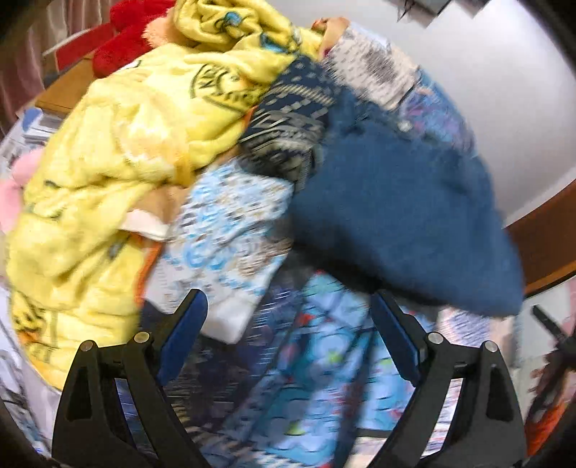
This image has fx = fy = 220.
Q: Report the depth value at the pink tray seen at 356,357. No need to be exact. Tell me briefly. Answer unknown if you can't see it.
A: unknown
